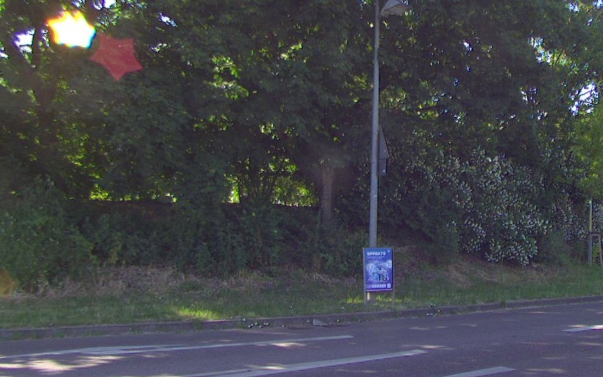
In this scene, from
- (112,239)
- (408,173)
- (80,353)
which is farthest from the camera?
(408,173)

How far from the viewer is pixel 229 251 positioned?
1480 centimetres

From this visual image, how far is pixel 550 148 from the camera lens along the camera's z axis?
24.2 m

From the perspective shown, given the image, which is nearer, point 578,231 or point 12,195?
point 12,195

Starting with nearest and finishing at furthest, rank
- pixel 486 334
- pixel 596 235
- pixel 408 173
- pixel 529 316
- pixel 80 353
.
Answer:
1. pixel 80 353
2. pixel 486 334
3. pixel 529 316
4. pixel 408 173
5. pixel 596 235

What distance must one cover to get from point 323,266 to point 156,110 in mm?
5588

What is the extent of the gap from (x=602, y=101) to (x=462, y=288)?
1007 centimetres

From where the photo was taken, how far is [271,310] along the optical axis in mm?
11811

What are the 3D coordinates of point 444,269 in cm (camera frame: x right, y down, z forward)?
(404, 218, 1778)

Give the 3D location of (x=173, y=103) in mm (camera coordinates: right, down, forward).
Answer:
(-2371, -1531, 12820)

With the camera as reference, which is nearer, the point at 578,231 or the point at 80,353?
the point at 80,353

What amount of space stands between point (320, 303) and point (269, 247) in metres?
3.15

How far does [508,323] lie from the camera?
11.1 meters

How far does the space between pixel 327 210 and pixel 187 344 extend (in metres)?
8.00

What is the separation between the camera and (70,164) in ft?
58.3

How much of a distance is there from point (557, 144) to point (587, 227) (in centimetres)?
446

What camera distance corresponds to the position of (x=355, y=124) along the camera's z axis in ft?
53.6

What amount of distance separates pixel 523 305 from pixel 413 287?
2.71 m

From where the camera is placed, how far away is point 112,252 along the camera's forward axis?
14166 millimetres

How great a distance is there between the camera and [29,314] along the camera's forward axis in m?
10.9

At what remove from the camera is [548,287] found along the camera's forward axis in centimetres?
1636

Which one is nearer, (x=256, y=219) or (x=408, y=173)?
(x=256, y=219)

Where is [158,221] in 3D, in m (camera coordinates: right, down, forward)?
(-3.37, 0.78, 16.03)
